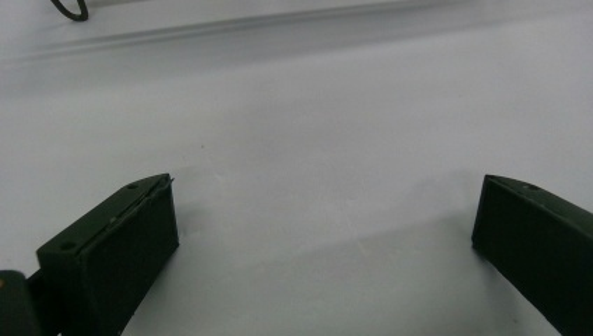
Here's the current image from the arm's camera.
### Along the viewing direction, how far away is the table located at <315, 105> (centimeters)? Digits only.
12.1

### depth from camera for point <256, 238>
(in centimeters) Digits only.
9.9

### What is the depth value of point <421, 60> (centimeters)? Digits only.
13.1

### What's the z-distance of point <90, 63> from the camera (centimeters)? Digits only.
13.2

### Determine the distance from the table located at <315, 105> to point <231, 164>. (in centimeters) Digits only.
4.0

